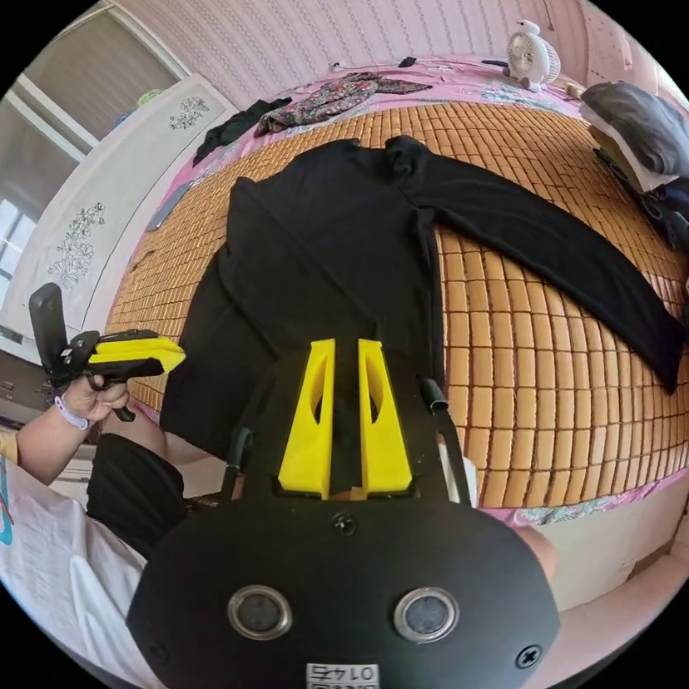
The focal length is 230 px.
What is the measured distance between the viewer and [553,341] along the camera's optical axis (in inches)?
7.41

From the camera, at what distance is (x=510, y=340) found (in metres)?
0.207

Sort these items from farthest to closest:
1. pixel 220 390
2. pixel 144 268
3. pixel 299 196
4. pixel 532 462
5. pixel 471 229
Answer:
pixel 144 268, pixel 299 196, pixel 220 390, pixel 471 229, pixel 532 462

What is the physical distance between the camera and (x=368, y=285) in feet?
0.924

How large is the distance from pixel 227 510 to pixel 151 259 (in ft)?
3.137

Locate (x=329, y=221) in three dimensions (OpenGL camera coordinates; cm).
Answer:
(-2.3, 19.2, -33.5)

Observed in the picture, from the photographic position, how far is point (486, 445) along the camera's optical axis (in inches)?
7.42

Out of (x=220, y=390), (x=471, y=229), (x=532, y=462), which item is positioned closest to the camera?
(x=532, y=462)

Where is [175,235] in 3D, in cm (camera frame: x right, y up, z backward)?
(-55.9, 35.6, -60.2)

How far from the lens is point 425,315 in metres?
0.248

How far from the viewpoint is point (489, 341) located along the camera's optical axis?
216mm

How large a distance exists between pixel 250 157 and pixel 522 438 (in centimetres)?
97.7

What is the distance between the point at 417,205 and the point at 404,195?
0.033 m

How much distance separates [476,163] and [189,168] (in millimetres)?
1434

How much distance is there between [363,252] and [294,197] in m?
0.225

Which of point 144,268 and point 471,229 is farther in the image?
point 144,268

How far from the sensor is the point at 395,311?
26.1 centimetres

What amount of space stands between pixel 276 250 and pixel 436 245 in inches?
9.49

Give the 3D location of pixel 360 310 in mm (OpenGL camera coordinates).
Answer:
(19, 40, -273)

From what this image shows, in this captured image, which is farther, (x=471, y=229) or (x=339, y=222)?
(x=339, y=222)

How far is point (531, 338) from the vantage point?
0.199m

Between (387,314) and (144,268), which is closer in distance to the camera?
(387,314)

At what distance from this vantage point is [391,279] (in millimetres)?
274
